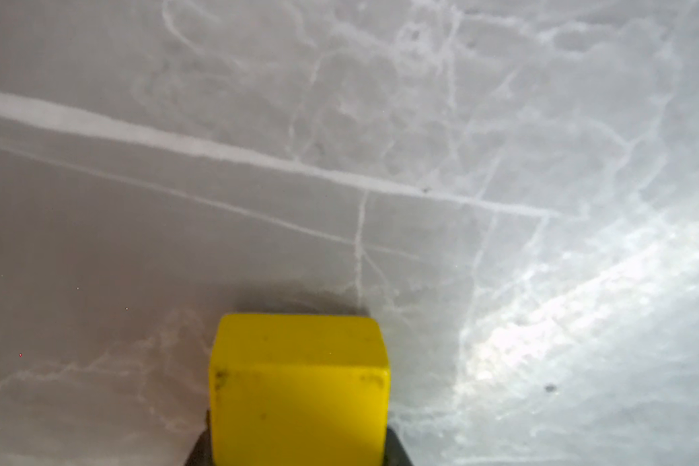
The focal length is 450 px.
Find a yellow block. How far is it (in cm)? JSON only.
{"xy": [298, 371], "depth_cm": 7.7}
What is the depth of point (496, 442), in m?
0.093
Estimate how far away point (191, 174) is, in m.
0.084
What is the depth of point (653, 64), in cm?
7.0
